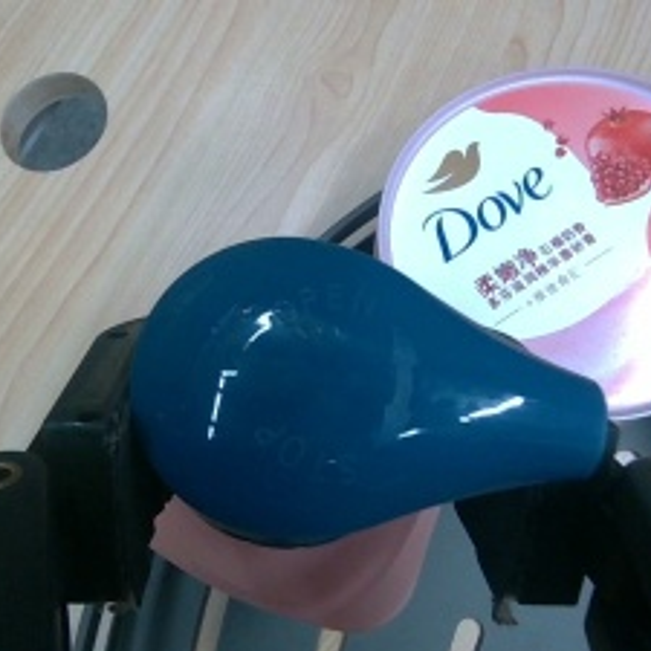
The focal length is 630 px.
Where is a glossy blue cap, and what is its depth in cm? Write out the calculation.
Location: (339, 412)
Edge pixels: (136, 430), (498, 338)
Apparent size = √((498 - 136)² + (430 - 338)²) = 374 px
Actual size ≈ 4.8 cm
Distance = focal length × actual size / apparent size = 630 × 4.8 / 374 = 8.1 cm
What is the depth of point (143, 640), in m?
0.211
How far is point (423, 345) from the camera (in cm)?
7.6
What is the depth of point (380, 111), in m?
0.252
